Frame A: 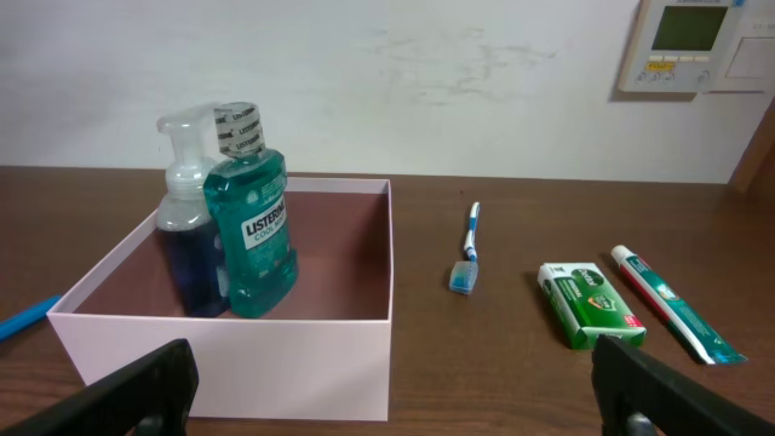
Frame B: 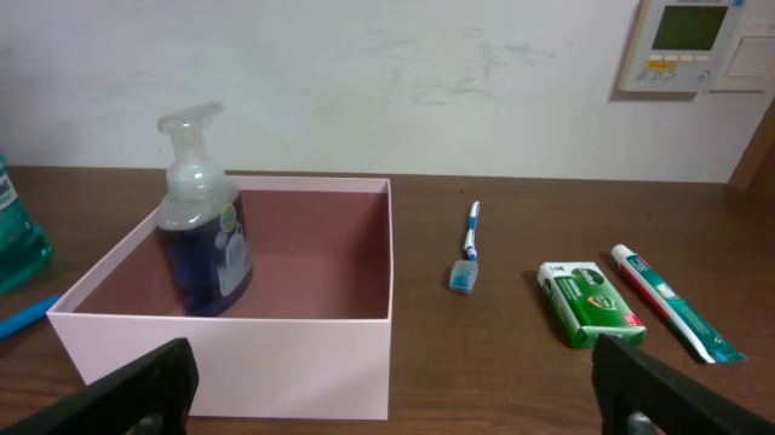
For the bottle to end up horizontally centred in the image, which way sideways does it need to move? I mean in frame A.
Right

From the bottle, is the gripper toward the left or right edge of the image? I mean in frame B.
Right

